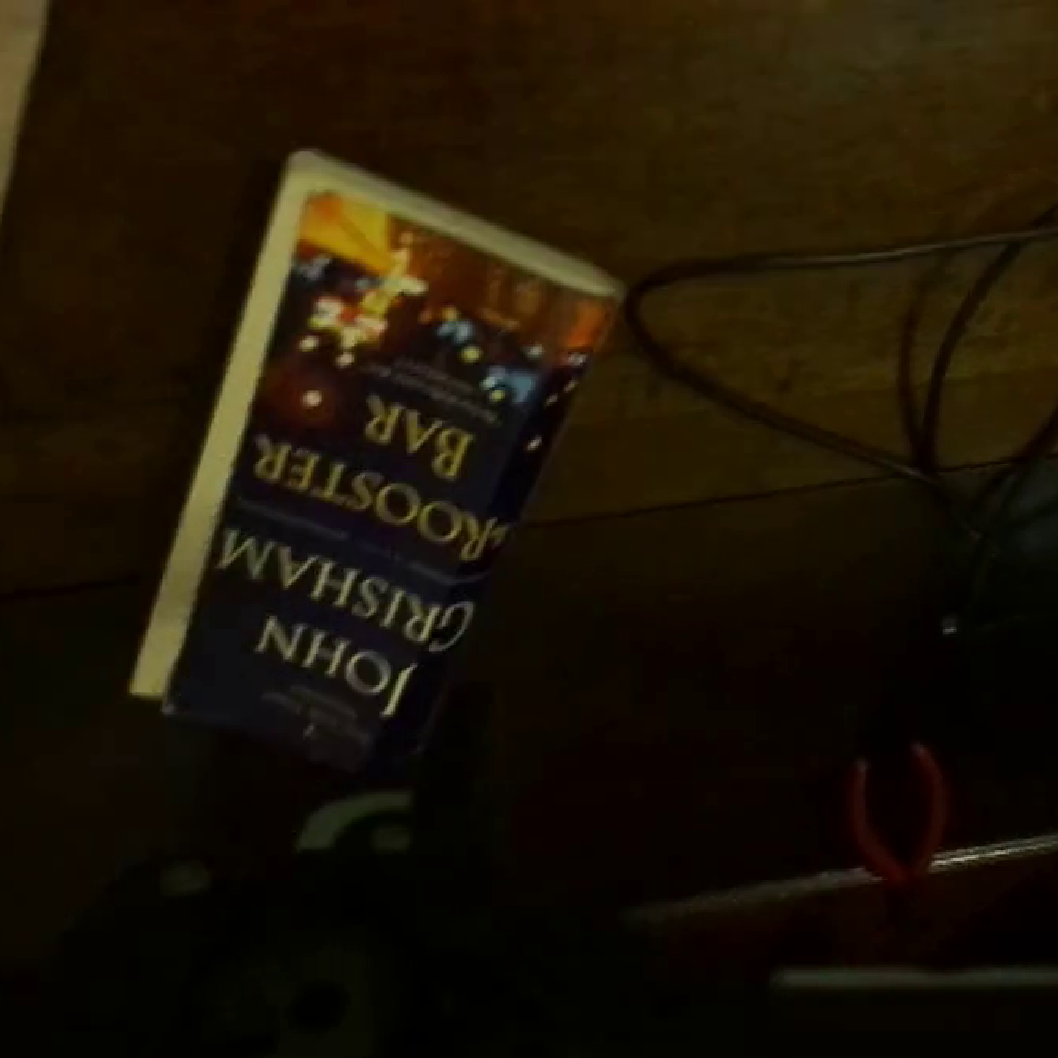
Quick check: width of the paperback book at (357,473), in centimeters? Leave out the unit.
9.9
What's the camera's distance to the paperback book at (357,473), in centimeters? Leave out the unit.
36.3
